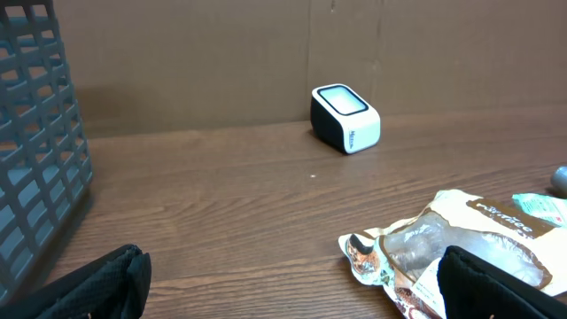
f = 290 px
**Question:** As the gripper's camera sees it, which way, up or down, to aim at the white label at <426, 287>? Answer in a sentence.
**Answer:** I'd say down.

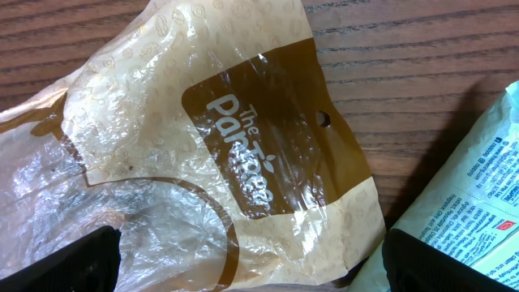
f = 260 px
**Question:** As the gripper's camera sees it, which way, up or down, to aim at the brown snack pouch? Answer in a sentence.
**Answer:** I'd say up.

